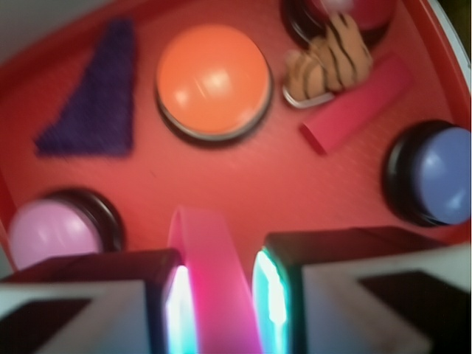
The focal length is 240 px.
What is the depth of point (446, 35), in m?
0.180
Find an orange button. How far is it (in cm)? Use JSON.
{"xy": [214, 81], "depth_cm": 15.1}
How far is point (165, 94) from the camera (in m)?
0.154
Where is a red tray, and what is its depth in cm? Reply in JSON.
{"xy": [269, 184], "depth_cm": 19.1}
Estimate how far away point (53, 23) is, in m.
0.181
